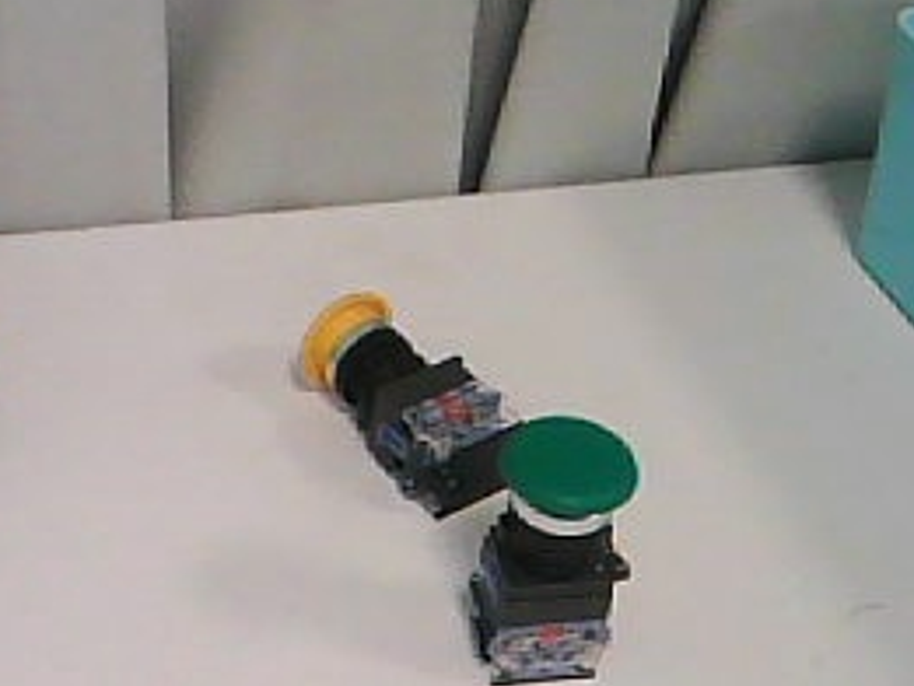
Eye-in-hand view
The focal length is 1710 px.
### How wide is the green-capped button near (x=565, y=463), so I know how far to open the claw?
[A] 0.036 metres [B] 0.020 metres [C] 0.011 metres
[A]

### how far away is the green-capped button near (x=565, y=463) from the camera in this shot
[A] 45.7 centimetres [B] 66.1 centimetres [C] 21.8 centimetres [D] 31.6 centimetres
[A]

